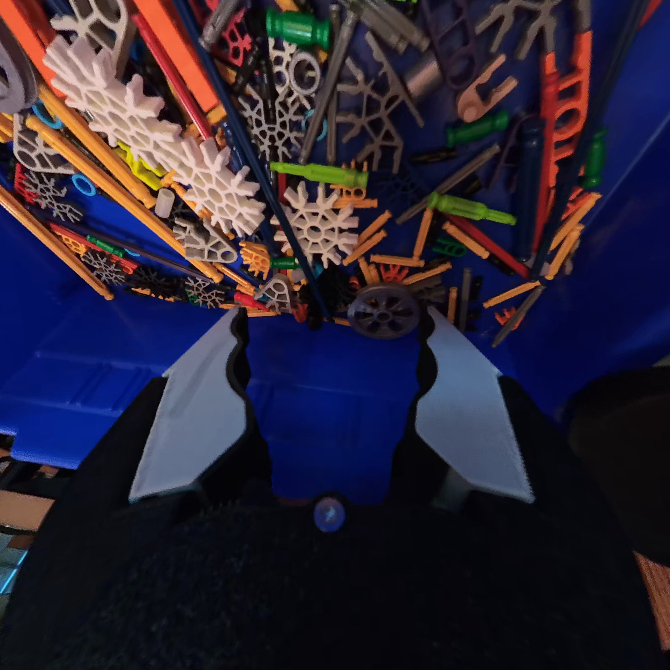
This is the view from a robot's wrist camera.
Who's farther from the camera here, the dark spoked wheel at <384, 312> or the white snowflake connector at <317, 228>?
the dark spoked wheel
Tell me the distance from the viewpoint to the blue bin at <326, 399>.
0.143 metres
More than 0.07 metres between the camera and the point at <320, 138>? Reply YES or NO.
YES
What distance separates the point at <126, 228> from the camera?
0.146 metres
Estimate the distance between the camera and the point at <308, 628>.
0.039 metres
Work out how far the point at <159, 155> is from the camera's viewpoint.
0.104 metres
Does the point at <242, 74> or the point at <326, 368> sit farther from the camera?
the point at <326, 368>
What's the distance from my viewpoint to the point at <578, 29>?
0.071 metres
